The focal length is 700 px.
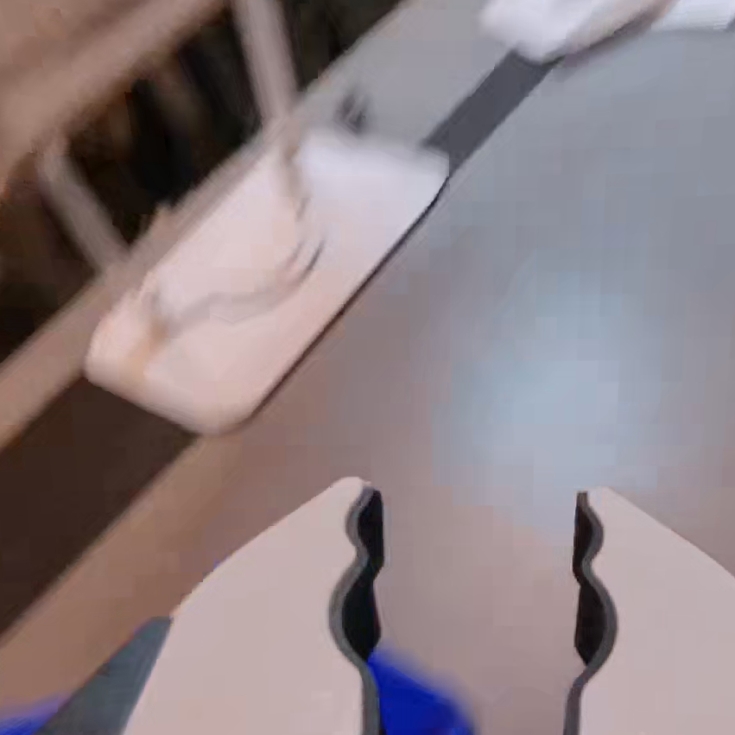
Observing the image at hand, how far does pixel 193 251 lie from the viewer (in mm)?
544

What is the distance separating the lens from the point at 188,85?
90.73 inches

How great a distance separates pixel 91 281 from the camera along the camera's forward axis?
2.128m

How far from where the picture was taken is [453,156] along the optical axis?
51.1 cm

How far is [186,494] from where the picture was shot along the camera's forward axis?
397mm

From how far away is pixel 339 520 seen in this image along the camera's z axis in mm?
111

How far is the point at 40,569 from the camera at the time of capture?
402mm

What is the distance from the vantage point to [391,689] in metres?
0.196
